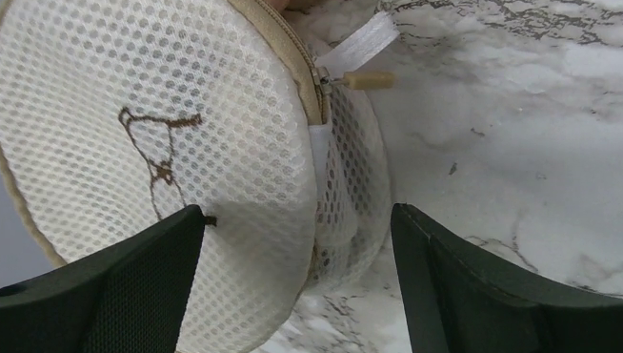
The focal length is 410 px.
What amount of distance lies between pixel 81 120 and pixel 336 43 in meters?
0.119

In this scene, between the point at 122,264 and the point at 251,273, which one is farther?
the point at 251,273

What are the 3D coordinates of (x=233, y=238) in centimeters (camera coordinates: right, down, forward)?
(-2.8, 2.2, 14.9)

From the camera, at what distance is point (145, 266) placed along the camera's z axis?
3.91 inches

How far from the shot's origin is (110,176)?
17.2 cm

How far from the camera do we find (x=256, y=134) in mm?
131

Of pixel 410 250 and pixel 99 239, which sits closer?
pixel 410 250

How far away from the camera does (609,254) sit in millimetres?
147

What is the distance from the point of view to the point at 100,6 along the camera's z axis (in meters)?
0.138

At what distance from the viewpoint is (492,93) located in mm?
159

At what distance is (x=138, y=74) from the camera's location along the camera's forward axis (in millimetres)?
143

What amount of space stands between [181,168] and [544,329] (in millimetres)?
128

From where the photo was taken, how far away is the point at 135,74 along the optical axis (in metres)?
0.143

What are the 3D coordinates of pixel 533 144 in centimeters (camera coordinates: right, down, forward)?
(8.4, -1.2, 15.3)

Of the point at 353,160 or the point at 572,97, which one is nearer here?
the point at 572,97

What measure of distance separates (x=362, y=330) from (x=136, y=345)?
0.558 ft

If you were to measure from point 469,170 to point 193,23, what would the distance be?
12.2cm

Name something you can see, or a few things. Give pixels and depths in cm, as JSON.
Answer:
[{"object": "counter", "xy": [576, 117], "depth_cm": 14.2}]
